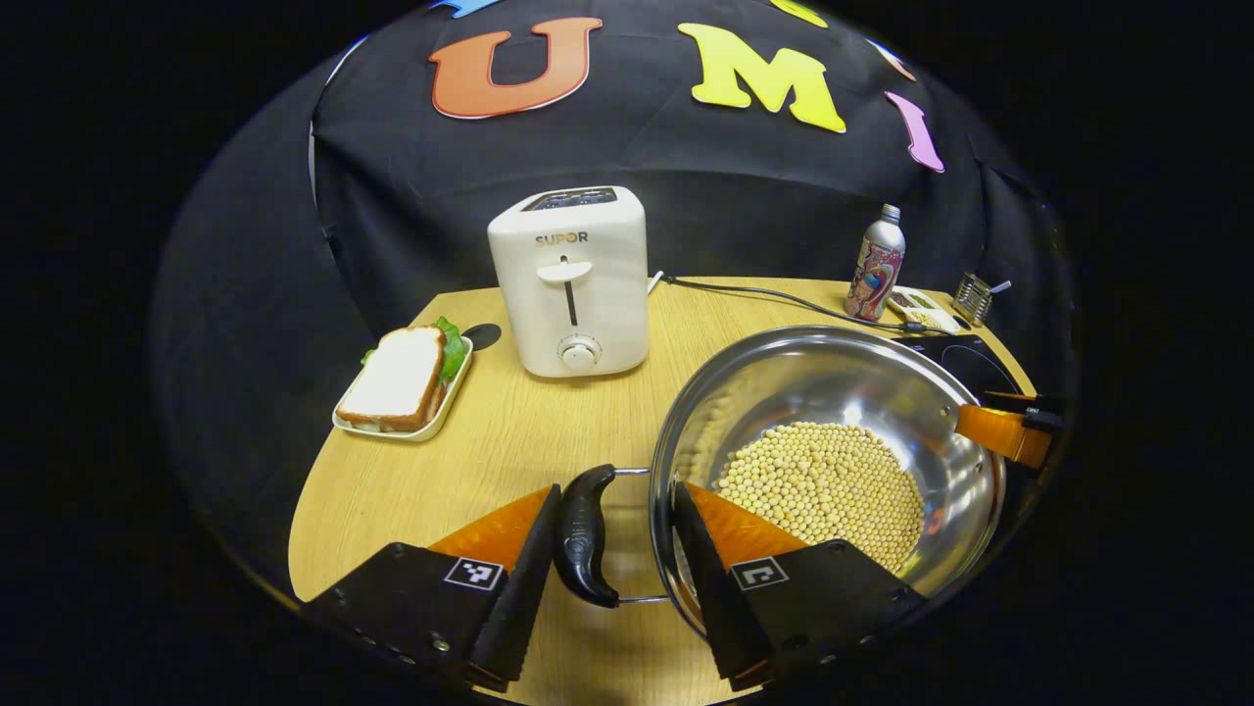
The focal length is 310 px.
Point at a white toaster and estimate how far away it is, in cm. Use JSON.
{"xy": [568, 233], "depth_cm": 18.5}
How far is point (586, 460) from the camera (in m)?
0.203
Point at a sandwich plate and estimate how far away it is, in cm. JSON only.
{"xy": [428, 429], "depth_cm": 20.3}
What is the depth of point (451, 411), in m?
0.238
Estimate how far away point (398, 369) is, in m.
0.226
